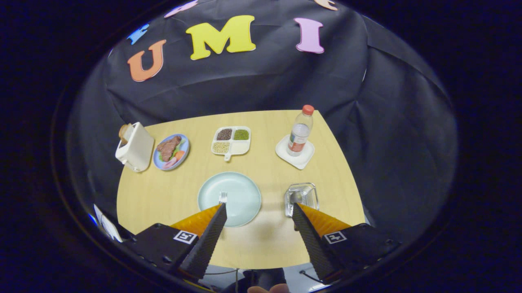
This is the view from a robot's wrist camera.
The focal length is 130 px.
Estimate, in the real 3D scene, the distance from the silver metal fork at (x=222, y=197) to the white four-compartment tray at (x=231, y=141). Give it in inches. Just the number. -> 9.7
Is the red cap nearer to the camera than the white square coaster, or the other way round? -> red cap
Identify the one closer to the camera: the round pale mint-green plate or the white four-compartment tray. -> round pale mint-green plate
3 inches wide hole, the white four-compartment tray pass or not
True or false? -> False
